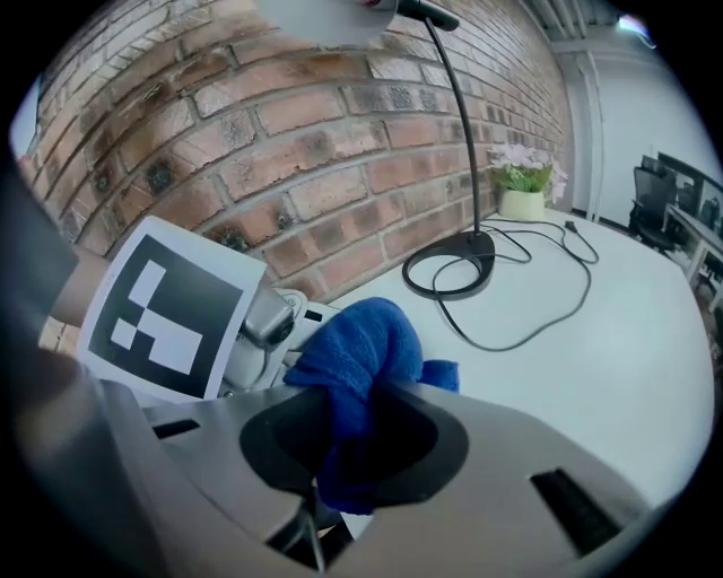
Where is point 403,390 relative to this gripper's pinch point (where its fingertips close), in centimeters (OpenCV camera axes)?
(3.0, 0.0, -2.7)

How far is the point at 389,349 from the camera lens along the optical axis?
4.20 inches

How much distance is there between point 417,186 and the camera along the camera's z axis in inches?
10.77

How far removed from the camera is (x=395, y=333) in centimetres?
11.1

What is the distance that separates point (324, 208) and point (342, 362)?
8.23 inches

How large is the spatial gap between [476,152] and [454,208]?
0.527 ft

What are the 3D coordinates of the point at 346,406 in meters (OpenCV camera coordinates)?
(-0.008, 0.068, 0.084)

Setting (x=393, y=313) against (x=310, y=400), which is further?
(x=393, y=313)

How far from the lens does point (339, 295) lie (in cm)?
29.8

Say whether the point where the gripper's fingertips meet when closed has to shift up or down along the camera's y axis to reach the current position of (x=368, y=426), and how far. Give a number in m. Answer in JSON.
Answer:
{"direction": "down", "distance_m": 0.031}

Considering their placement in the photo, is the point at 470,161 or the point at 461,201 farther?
the point at 461,201

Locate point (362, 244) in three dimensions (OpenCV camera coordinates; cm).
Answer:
(0.4, -7.1, 27.8)

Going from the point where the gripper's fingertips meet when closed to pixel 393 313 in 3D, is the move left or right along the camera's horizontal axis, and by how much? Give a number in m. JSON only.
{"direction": "right", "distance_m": 0.031}

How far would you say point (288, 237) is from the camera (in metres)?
0.222

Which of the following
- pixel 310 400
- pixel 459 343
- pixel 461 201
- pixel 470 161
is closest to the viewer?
pixel 310 400

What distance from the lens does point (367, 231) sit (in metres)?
0.272

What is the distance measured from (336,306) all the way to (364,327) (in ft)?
0.598

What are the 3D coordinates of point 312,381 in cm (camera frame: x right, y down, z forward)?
(-2.6, 5.1, 8.4)

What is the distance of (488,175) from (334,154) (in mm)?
419

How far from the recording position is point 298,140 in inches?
6.73

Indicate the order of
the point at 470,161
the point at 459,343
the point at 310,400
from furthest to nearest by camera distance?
the point at 470,161 > the point at 459,343 > the point at 310,400

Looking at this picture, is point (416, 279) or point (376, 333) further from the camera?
point (416, 279)

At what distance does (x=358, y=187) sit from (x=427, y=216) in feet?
0.516

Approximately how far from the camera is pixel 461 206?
1.122 feet

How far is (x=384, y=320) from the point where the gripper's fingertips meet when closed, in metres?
0.039

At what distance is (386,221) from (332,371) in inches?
10.08

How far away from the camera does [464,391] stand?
0.127 m
